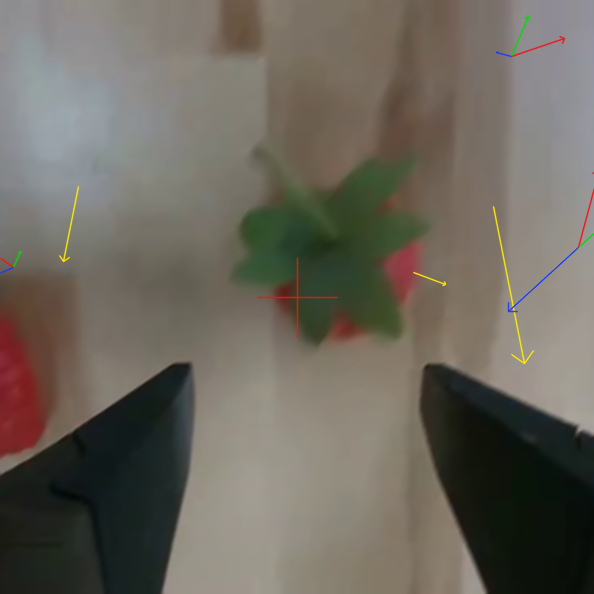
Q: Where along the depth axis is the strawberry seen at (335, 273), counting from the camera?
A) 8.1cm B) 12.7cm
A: B) 12.7cm
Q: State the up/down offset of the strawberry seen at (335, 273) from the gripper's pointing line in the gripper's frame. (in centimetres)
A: 1.6cm up
